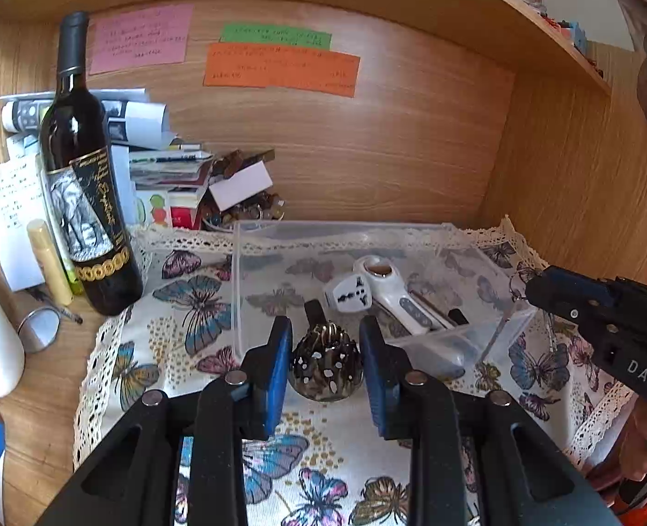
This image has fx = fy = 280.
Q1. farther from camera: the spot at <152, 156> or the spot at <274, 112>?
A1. The spot at <274, 112>

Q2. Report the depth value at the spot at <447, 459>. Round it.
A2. 5 centimetres

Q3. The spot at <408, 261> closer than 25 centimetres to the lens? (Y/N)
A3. N

